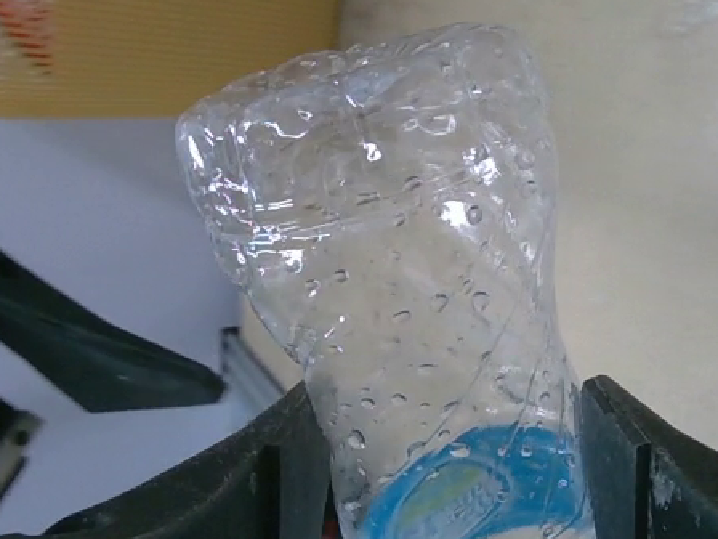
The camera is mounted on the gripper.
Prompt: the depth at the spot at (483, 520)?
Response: 12.8 cm

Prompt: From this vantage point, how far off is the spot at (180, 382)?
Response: 23.9 cm

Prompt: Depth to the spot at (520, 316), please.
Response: 13.2 cm

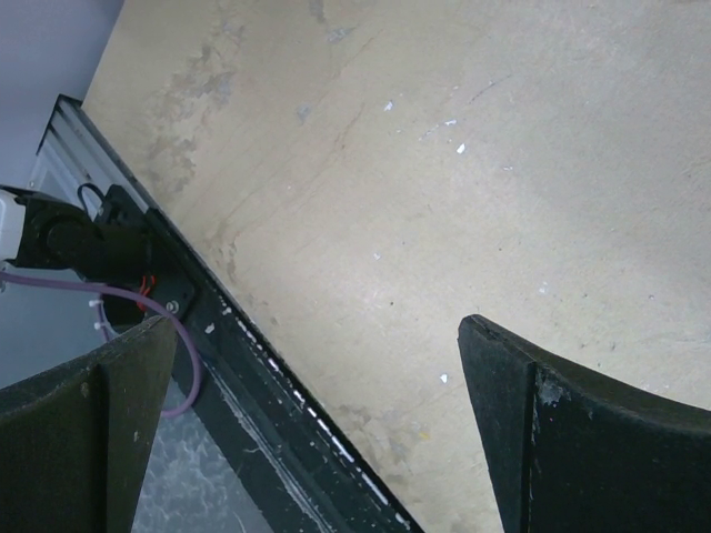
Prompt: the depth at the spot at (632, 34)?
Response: 29.8 cm

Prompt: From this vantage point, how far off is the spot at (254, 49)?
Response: 45.7 cm

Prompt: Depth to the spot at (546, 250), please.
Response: 31.8 cm

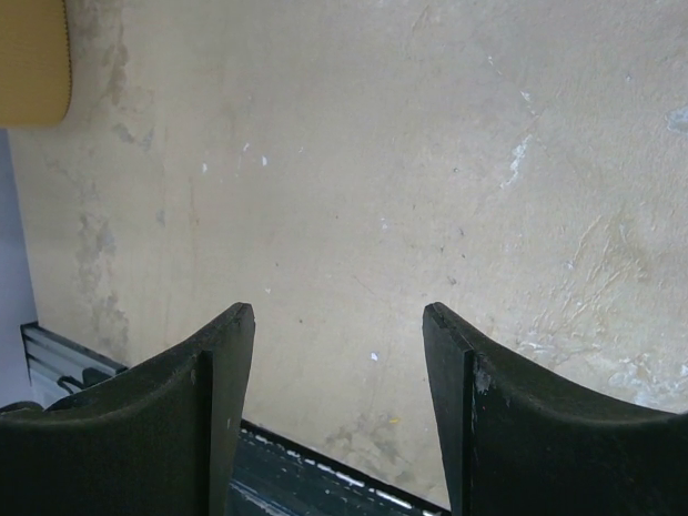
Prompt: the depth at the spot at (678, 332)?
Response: 22.3 cm

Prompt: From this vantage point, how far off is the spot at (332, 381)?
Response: 36.1 cm

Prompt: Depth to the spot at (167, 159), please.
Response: 43.3 cm

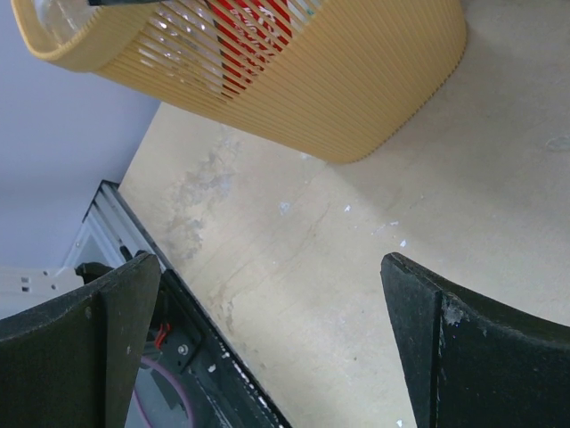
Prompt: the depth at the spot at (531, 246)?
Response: 31.4 cm

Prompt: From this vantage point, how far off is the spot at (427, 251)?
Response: 36.1 cm

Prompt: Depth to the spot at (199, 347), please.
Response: 50.3 cm

